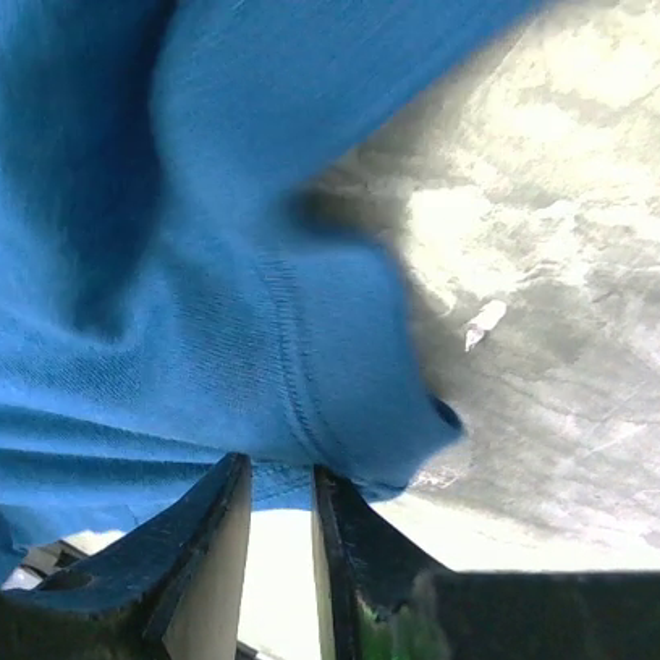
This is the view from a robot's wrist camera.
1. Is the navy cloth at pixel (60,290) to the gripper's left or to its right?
Left.
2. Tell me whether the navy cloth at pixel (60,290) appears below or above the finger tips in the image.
Above.
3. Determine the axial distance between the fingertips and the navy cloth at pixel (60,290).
1.7 cm.
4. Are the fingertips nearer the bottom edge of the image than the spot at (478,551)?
No.
